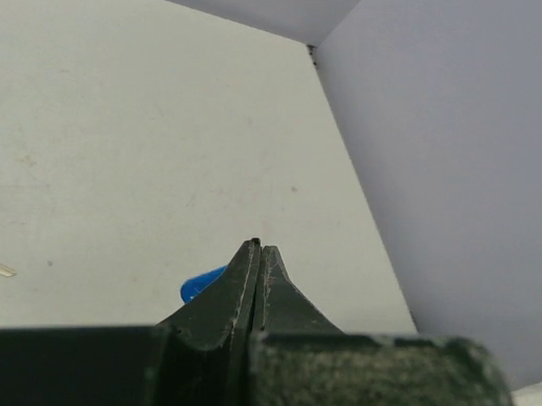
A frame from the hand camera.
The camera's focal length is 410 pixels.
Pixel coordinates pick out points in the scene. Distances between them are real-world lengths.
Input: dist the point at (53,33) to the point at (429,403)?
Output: Approximately 67.5 centimetres
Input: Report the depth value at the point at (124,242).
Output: Approximately 49.7 centimetres
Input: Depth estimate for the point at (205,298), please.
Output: Approximately 9.4 centimetres
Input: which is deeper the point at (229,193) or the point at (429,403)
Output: The point at (229,193)
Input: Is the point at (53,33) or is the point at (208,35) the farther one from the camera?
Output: The point at (208,35)
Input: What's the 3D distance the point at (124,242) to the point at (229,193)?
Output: Approximately 18.2 centimetres
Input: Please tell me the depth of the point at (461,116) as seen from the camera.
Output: Approximately 71.1 centimetres
